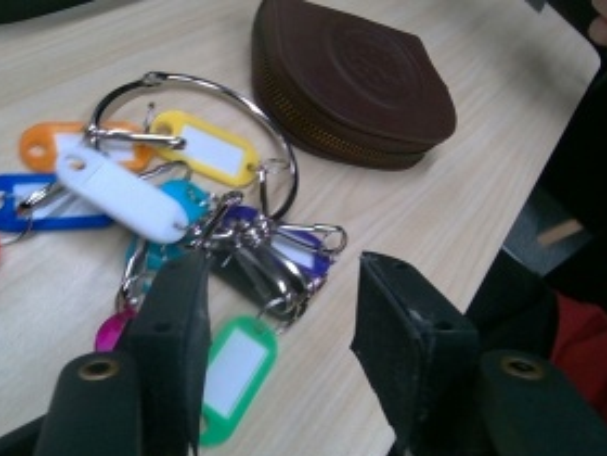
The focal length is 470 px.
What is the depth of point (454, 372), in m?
0.07
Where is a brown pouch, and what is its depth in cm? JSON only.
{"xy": [347, 85], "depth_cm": 21.7}
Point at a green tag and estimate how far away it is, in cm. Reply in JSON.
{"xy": [243, 352], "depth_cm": 16.7}
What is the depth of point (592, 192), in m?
1.06
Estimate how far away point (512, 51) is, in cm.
36.9
